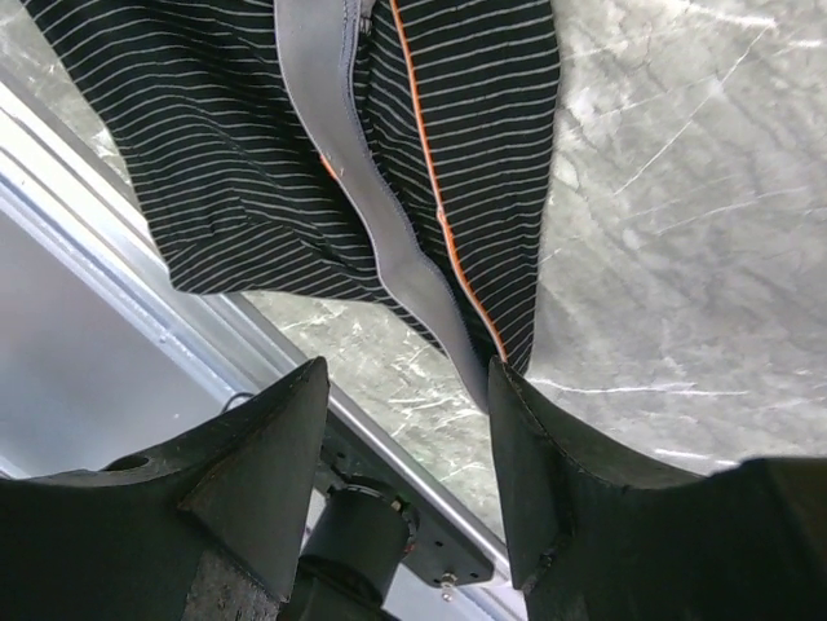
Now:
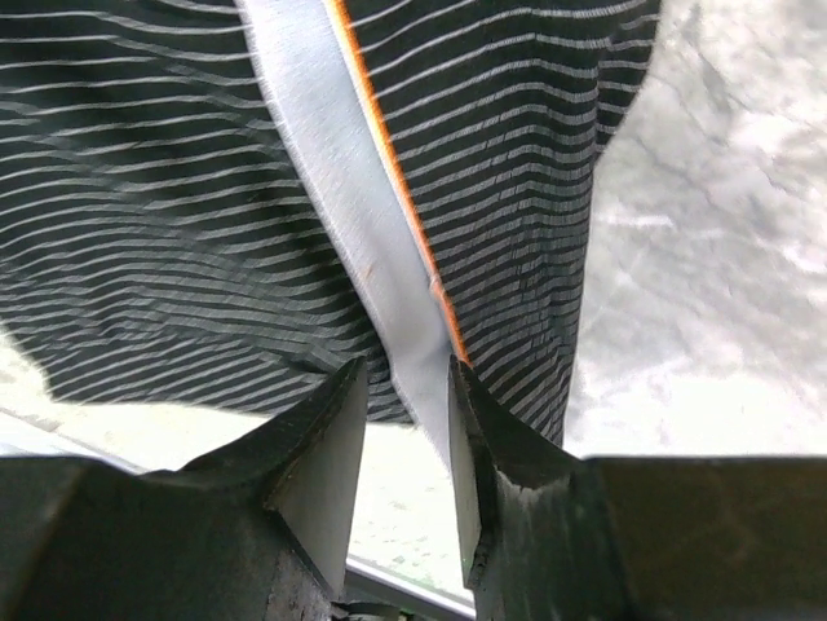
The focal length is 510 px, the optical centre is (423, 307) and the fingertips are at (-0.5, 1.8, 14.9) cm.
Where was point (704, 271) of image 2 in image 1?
[794, 88]
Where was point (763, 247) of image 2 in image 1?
out of view
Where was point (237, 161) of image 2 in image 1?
out of view
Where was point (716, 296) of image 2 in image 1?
[799, 123]
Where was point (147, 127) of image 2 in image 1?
out of view
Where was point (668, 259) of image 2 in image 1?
[763, 70]
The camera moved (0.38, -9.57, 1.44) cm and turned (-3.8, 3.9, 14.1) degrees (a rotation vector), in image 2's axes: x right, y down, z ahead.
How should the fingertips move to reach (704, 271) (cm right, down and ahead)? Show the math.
In image 1: (794, 88)
Lens distortion: small
Corrected for the turn = (794, 88) rotated by (3.8, -3.9, -14.1) degrees = (689, -23)
Shift in y = -23 - 271 = -294 px
Pixels from centre = -23 - 307 = -330 px
Depth = (focal length · move down - pixels from centre · move ahead) / shift = (510 · (-9.57) - (-330) · 1.44) / (-294) = (-4880.7 - (-475.2)) / (-294) = -4405.5 / (-294) = 15.0 cm
Right of the camera = (x - centre x) · depth / focal length = (704 - 423) · 15.0 / 510 = 8.3 cm
Down from the camera = (y - centre y) · depth / focal length = (271 - 307) · 15.0 / 510 = -1.1 cm
Offset = (right, down, depth) - fingertips = (8.3, -1.1, 15.0) - (-0.5, 1.8, 14.9) = (8.8, -2.9, 0.1) cm
Between the fingers? no
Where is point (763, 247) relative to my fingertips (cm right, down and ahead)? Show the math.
In image 1: out of view, so can't triangulate
Estimated depth ≈ 14.1 cm
Right of the camera = (x - centre x) · depth / focal length = (763 - 423) · 14.1 / 510 = 9.4 cm
Down from the camera = (y - centre y) · depth / focal length = (247 - 307) · 14.1 / 510 = -1.7 cm
Offset = (right, down, depth) - fingertips = (9.4, -1.7, 14.1) - (-0.5, 1.8, 14.9) = (9.9, -3.5, -0.8) cm
Between the fingers? no
